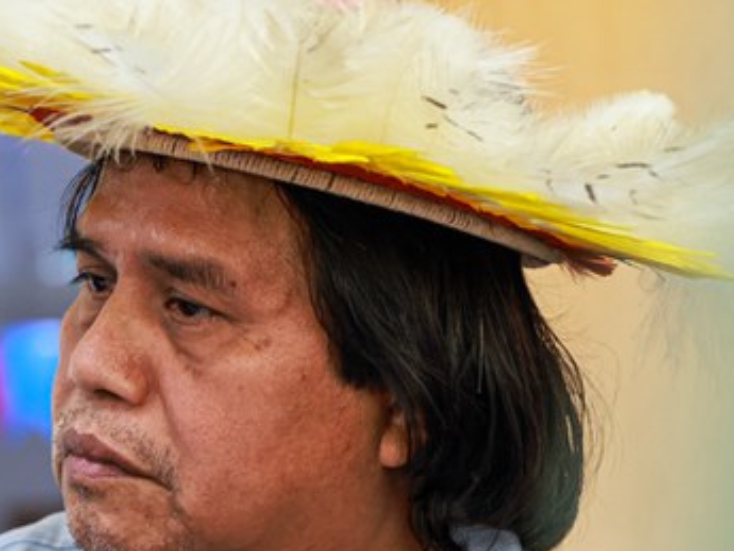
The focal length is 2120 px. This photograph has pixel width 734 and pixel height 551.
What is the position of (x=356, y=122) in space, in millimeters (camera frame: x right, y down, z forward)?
(-8, -109, 1511)

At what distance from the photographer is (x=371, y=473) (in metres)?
1.77

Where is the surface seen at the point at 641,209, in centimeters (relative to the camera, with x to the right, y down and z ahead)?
(20, -5, 160)

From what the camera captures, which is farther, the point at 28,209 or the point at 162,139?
the point at 28,209

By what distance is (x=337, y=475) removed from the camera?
5.69 ft

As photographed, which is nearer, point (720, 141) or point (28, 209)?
point (720, 141)

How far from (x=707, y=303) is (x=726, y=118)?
16 cm

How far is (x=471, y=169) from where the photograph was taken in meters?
1.55

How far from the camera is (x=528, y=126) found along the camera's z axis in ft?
5.15

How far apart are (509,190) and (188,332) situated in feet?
0.95

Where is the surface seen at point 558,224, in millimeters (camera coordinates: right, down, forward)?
(144, -39, 1626)

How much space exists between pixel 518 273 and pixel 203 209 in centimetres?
31

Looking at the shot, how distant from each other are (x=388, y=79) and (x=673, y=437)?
1.01m

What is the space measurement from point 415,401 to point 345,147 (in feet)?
1.03

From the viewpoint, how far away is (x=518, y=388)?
1.82 metres

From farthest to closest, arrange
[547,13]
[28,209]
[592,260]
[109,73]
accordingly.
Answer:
1. [28,209]
2. [547,13]
3. [592,260]
4. [109,73]

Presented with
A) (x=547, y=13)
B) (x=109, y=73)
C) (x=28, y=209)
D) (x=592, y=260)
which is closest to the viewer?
(x=109, y=73)

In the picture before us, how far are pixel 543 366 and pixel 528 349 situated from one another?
1.0 inches

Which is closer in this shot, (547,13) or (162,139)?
(162,139)

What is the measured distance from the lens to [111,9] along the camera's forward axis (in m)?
1.49

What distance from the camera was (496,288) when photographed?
1.82 m

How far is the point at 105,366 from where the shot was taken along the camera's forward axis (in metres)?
1.64

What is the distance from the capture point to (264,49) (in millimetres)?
1471
